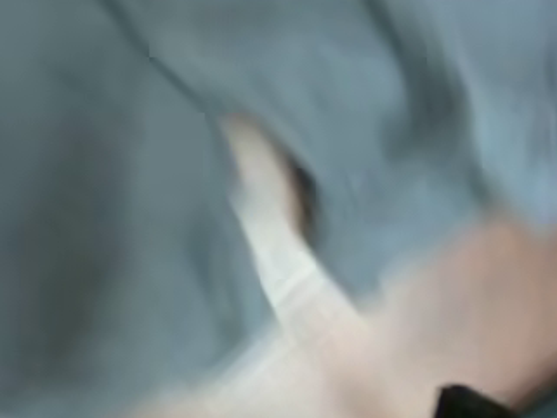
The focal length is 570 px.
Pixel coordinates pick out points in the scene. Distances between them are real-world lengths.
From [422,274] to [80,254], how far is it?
0.203 m

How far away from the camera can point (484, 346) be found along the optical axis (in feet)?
1.283

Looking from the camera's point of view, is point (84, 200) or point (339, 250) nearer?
point (84, 200)

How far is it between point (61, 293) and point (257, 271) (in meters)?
0.107

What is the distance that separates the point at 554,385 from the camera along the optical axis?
42.1cm

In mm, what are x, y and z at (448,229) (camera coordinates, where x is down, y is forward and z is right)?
(12, 348, 99)

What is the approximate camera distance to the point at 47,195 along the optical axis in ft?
0.873

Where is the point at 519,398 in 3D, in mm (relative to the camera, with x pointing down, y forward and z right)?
(133, 419, 167)

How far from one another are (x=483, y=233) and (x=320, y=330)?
0.115 metres

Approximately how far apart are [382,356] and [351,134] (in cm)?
14.9

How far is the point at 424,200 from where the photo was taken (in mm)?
335

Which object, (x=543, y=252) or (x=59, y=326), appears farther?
(x=543, y=252)

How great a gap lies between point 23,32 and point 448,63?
0.215 m

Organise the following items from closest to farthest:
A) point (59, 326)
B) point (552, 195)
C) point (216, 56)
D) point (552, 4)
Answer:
point (216, 56) → point (59, 326) → point (552, 4) → point (552, 195)

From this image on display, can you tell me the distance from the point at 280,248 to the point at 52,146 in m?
0.134

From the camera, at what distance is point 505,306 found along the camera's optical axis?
38.4 cm

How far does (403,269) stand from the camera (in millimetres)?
349

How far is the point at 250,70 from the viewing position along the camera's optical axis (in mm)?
278

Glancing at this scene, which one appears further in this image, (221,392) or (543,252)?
(543,252)

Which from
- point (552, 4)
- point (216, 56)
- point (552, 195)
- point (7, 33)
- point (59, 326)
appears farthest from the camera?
point (552, 195)

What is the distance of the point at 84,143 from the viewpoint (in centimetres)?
26.3

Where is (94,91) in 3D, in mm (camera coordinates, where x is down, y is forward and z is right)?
(-56, 257, -87)

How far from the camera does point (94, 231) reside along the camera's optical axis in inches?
11.04
